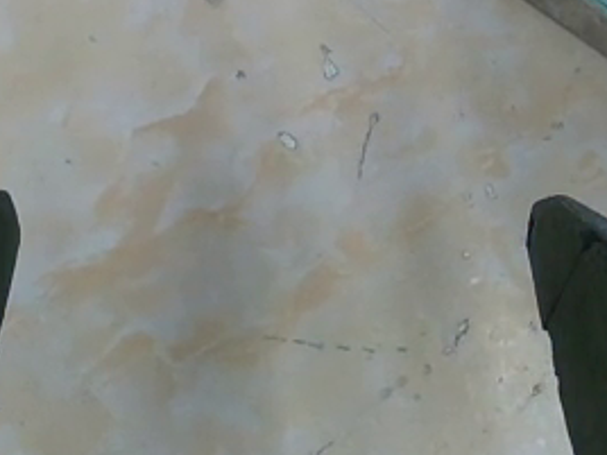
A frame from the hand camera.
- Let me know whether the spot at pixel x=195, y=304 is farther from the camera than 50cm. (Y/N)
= N
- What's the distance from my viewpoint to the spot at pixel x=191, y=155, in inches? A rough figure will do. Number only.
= 9
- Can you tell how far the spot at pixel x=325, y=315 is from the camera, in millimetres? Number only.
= 238
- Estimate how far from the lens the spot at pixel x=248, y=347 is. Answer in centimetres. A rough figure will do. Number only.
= 23
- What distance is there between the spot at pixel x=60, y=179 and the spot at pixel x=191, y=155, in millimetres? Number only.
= 35
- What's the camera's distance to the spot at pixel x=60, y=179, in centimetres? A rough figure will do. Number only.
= 23
